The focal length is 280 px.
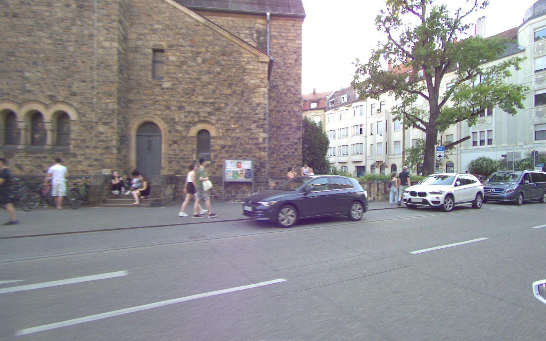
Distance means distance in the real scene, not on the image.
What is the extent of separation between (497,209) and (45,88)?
19.7m

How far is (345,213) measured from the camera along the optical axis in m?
9.00

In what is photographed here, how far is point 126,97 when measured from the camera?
1302 centimetres

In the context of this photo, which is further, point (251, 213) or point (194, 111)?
point (194, 111)

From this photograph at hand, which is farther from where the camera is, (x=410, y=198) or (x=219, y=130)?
(x=219, y=130)

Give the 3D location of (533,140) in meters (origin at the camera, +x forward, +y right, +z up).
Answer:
(31.16, 28.76, 3.44)

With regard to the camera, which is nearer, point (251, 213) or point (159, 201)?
point (251, 213)

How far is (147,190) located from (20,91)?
6.77m

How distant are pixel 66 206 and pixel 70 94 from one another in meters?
4.74

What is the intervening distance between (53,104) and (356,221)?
13.0 meters

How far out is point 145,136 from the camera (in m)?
13.4

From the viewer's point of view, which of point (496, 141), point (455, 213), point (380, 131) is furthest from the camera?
point (380, 131)

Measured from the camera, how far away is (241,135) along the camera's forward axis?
13.6m

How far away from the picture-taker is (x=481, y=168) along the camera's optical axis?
3487cm

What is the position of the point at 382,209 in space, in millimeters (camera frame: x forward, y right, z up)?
(11540, 4440, -1466)

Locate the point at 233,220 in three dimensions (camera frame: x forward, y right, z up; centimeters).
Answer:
(858, -127, -140)

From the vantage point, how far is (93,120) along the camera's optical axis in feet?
39.1

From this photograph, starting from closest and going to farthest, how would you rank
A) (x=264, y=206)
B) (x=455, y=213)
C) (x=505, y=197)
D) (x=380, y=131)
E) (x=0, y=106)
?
(x=264, y=206) → (x=455, y=213) → (x=0, y=106) → (x=505, y=197) → (x=380, y=131)

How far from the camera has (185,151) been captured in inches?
524

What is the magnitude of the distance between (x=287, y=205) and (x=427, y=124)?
23.3 m

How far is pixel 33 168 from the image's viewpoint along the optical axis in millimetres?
11655

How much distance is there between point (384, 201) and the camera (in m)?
13.9

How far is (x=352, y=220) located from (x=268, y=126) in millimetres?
9542
